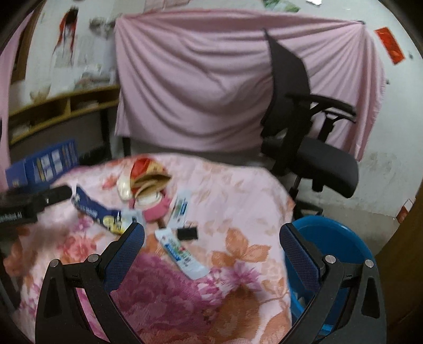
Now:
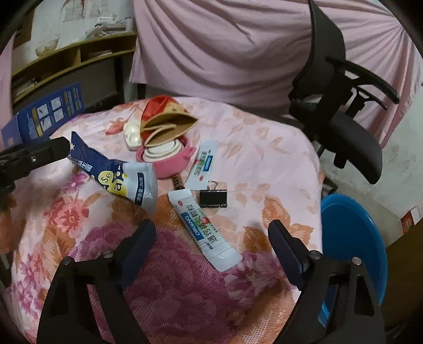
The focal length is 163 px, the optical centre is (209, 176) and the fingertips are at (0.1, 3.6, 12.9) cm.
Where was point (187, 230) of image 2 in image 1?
[169, 255]
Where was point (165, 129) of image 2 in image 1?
[148, 186]
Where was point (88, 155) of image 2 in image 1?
[93, 205]
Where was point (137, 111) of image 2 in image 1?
[126, 168]
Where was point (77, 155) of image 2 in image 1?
[84, 205]
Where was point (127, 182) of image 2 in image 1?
[125, 224]
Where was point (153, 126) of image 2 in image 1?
[140, 182]
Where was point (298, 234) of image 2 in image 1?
[256, 252]
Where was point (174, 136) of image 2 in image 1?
[156, 190]
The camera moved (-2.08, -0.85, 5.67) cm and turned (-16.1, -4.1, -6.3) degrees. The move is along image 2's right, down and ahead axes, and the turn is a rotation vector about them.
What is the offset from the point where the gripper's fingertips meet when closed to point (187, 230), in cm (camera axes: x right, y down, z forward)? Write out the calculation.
Match in image 1: (169, 255)
Lens distortion: too large to triangulate
Depth by eye ≈ 12.3 cm
Right of the camera ≈ -1.8 cm
Down from the camera ≈ 4.2 cm
Offset = (right, down, depth) − fingertips = (-1.8, 4.2, 12.3) − (0.1, 3.6, 12.9) = (-1.9, 0.6, -0.6) cm
Between the fingers? yes
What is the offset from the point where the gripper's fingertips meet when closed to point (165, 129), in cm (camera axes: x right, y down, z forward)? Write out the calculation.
Match in image 1: (148, 186)
Lens distortion: small
With the camera's turn undone = (148, 186) rotated by (16.1, 4.1, 6.3) degrees = (161, 134)
Shift in y = 134 − 129 = 5 px, too small to triangulate
Depth by eye ≈ 16.4 cm
Right of the camera ≈ -4.8 cm
Down from the camera ≈ -5.0 cm
Offset = (right, down, depth) − fingertips = (-4.8, -5.0, 16.4) − (0.1, 3.6, 12.9) = (-4.9, -8.6, 3.5) cm
Between the fingers? no
